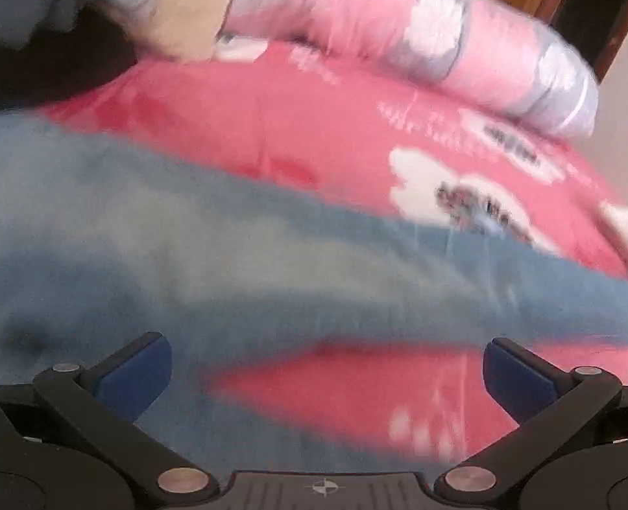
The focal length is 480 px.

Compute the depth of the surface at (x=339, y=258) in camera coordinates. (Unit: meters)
Maybe 0.339 meters.
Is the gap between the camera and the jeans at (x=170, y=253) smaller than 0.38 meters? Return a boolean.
True
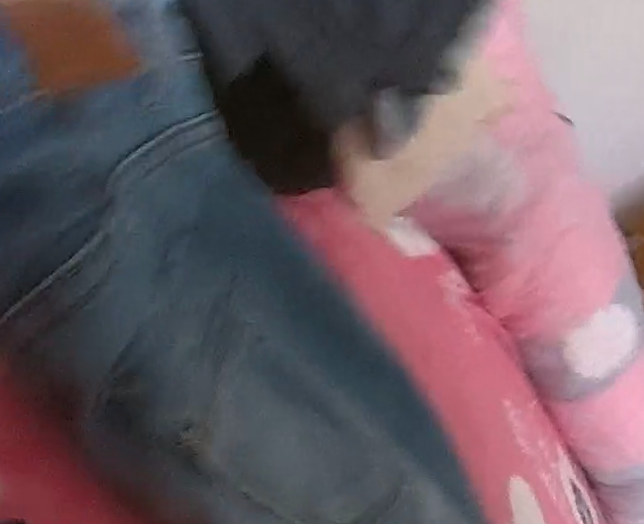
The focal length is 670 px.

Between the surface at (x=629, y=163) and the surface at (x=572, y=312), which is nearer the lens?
The surface at (x=572, y=312) is closer.
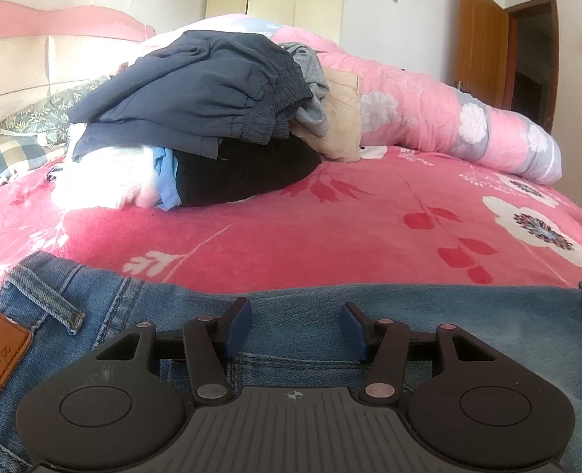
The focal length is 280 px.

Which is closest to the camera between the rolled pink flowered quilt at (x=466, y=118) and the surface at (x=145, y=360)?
The surface at (x=145, y=360) is nearer.
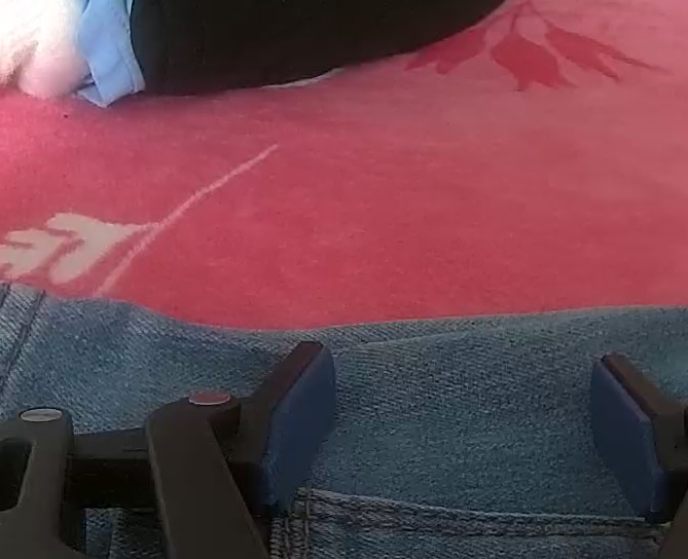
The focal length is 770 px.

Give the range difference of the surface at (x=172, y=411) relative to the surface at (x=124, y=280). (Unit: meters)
I'd say -0.107 meters.
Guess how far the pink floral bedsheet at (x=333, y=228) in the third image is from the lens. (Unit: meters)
Estimated at 0.298 meters.
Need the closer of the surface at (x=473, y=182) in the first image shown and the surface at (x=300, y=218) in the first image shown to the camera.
The closer one is the surface at (x=300, y=218) in the first image shown.
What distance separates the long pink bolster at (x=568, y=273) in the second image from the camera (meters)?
About 0.810 meters from the camera.
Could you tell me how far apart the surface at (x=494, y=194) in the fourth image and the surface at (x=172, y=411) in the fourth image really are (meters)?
Straight line: 0.182 meters.
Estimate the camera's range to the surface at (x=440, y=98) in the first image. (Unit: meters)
Around 0.878 meters.
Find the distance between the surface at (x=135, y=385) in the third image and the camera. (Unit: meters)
0.059 meters from the camera.
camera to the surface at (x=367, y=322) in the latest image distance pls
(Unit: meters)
Depth: 0.185 meters.
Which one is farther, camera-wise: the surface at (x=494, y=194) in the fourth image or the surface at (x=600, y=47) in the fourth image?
The surface at (x=600, y=47) in the fourth image, it's more distant.
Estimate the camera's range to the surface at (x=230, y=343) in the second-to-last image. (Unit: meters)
About 0.097 meters.
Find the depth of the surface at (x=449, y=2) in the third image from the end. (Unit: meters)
It's about 0.389 meters away.
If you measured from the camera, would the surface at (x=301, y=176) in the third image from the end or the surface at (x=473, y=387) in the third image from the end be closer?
That would be the surface at (x=301, y=176) in the third image from the end.
